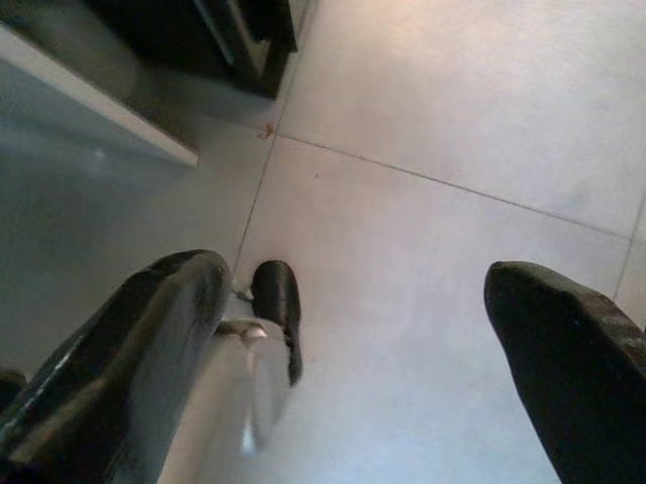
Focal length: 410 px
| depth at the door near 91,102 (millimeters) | 376 |
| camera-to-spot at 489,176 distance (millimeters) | 618 |
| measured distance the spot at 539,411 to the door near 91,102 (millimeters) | 425 |
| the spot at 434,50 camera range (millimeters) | 610 |
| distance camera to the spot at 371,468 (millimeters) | 623 |
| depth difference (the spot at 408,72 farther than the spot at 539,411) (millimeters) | 530 |
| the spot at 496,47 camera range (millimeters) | 610 |
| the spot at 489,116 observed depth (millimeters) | 614 |
